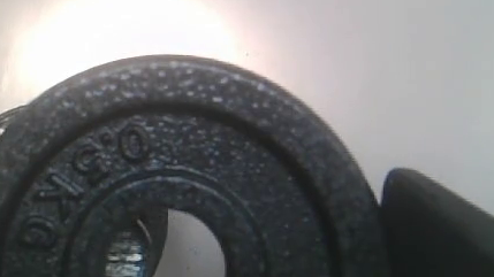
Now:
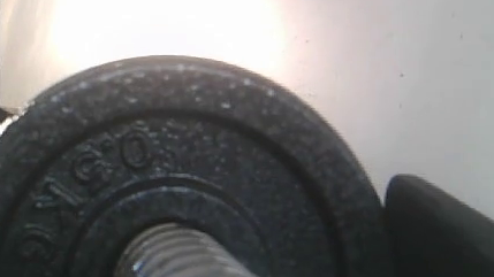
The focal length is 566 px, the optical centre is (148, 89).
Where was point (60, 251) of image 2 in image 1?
moved
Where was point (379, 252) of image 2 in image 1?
moved
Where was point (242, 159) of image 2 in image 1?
moved
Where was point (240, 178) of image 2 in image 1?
moved
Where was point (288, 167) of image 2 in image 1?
moved
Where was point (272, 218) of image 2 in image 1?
moved
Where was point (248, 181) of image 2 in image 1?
moved
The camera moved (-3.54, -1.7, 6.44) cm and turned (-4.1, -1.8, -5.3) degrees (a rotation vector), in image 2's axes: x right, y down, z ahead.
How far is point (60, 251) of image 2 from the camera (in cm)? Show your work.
Same point in image 1: it moved, so can't triangulate
Depth by eye ≈ 8.8 cm
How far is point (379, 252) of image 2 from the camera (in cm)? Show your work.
Same point in image 1: it moved, so can't triangulate
Depth by eye ≈ 9.4 cm
